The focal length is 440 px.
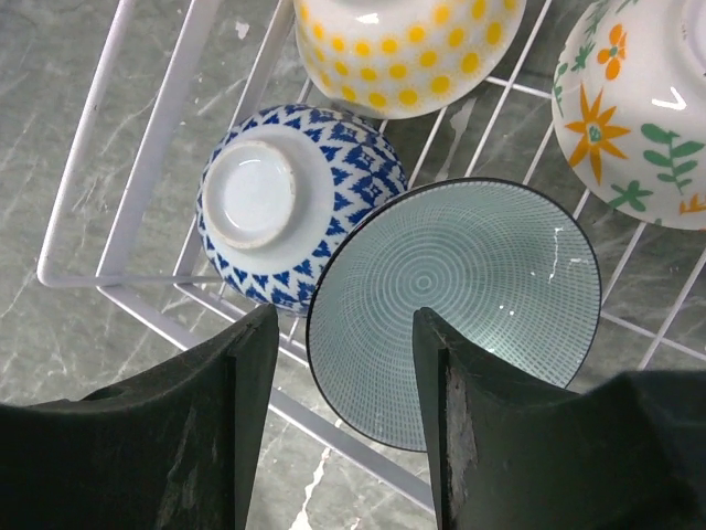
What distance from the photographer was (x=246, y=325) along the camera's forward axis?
0.122 meters

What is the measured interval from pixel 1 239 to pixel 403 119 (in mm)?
397

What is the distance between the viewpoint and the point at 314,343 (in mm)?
158

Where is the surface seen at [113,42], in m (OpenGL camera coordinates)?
(-0.096, 0.085, -0.165)

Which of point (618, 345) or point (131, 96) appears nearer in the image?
point (618, 345)

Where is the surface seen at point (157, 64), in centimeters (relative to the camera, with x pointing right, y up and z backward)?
(-16.3, 15.7, -34.3)

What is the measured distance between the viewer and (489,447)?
0.065m

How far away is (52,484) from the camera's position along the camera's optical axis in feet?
0.157

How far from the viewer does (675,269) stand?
22.3 centimetres

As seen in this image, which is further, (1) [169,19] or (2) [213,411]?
(1) [169,19]

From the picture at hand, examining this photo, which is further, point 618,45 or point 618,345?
point 618,345

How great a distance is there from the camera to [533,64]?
247 millimetres

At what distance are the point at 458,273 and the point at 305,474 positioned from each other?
0.647 ft

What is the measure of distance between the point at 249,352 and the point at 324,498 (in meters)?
0.220

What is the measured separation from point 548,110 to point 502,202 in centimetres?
12.6

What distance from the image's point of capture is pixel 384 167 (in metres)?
0.208

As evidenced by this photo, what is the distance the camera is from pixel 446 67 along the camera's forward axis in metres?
0.200
